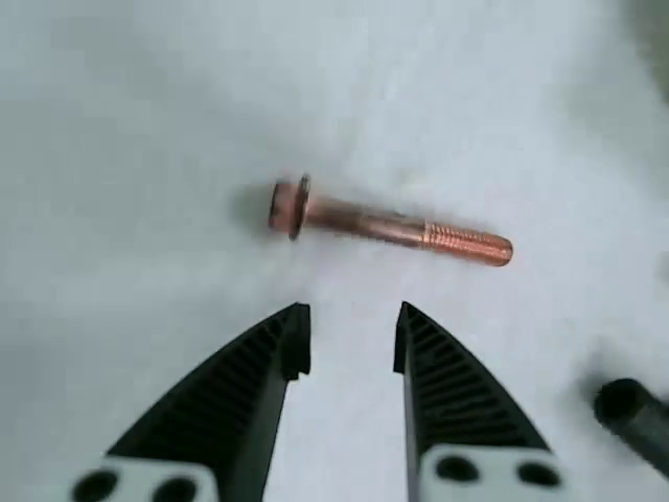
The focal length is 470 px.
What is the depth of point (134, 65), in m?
0.169
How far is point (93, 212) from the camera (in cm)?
17.0
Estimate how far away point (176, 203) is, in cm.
17.2
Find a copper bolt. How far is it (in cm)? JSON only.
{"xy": [296, 208], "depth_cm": 16.3}
